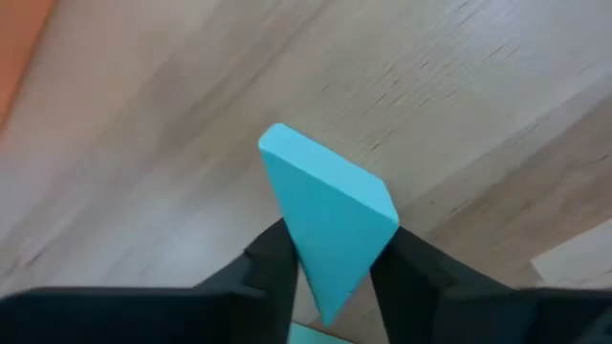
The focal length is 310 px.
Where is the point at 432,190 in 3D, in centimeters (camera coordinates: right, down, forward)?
(4.2, 0.5, 10.5)

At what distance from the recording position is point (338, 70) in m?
0.096

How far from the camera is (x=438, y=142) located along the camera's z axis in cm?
10.0

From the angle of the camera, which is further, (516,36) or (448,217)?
(448,217)

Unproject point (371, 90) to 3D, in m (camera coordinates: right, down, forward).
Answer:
(0.020, -0.026, 0.097)

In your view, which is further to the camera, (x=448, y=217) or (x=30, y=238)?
(x=30, y=238)

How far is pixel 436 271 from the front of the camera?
0.067m

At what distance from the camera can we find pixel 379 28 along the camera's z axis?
3.57 inches

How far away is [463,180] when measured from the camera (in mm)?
103

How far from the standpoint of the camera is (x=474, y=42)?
89 mm

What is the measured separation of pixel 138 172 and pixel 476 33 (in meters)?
0.121

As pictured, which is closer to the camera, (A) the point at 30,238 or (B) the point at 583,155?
(B) the point at 583,155

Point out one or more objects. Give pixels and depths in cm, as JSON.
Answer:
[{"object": "teal wedge block", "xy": [325, 204], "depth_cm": 8.0}]

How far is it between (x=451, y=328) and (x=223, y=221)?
0.085m

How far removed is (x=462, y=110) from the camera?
0.314ft

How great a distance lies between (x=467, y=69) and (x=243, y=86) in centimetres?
6.9

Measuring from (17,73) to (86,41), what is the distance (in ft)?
0.091

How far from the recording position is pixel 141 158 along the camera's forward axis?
0.112 metres
